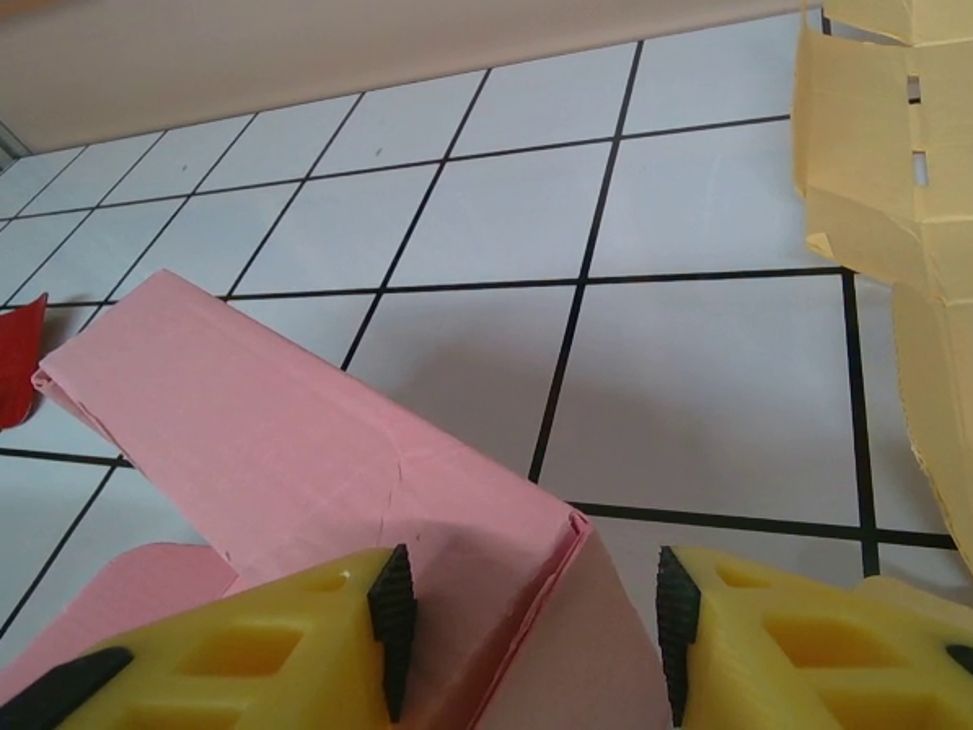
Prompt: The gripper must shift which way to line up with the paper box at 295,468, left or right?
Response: Left

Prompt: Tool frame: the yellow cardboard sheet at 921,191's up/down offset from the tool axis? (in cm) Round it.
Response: Up: 2 cm

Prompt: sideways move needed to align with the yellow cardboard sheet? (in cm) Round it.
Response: Right: 15 cm

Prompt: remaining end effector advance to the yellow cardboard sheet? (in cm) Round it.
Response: 17 cm

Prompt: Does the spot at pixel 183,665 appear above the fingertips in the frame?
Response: No

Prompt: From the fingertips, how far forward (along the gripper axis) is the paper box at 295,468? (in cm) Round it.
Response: 3 cm

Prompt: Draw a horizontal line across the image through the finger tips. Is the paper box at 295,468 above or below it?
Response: Above

